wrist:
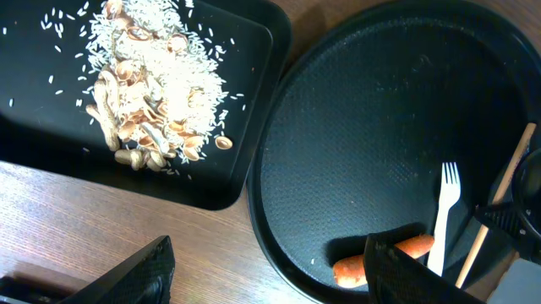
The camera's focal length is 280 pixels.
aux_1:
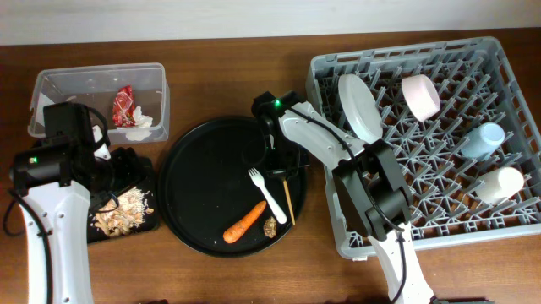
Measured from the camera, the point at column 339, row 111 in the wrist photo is 286 mm away.
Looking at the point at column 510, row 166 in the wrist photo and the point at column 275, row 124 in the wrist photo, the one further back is the point at column 510, row 166 in the wrist photo.
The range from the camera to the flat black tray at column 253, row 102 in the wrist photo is 274 mm.
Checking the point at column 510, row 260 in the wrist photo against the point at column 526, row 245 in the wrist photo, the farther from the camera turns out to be the point at column 510, row 260 in the wrist photo.
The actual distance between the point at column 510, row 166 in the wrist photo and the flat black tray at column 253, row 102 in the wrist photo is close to 316 mm.
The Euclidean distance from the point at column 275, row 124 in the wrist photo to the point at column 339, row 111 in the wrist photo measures 70 mm.
